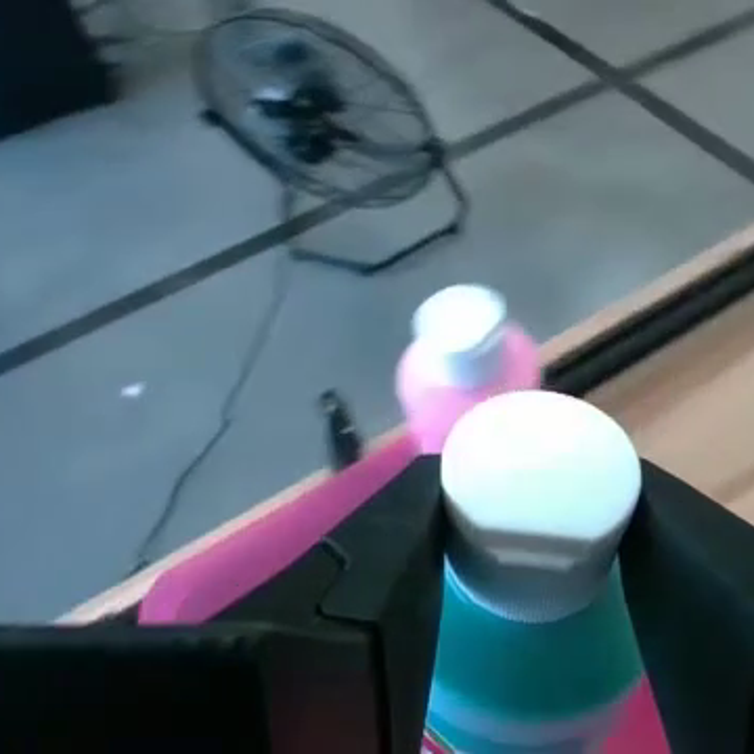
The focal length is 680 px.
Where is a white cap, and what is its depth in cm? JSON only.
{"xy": [541, 463], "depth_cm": 9.5}
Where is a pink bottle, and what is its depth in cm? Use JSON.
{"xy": [470, 357], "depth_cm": 21.3}
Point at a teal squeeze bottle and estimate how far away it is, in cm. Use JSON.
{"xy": [537, 677], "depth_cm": 10.2}
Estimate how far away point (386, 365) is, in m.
1.515
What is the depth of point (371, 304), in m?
1.631
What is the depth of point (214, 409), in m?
1.499
